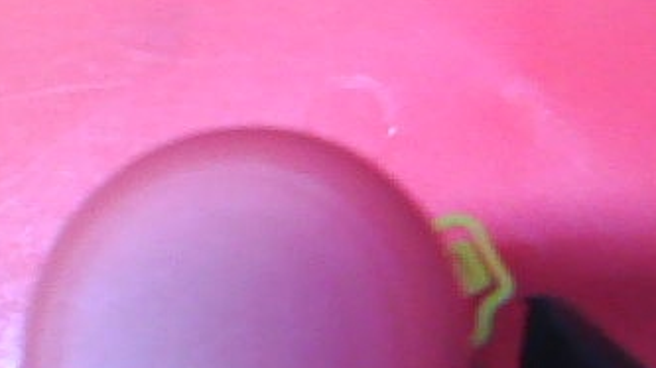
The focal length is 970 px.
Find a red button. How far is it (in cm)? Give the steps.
Pixel: (249, 367)
Edges: (26, 365), (469, 365)
Apparent size = 469 - 26 = 443 px
Real size ~ 3.5 cm
Distance from the camera = focal length * real size / apparent size = 970 * 3.5 / 443 = 7.7 cm
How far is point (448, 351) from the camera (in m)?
0.077
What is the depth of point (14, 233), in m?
0.166
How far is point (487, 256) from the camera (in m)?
0.151
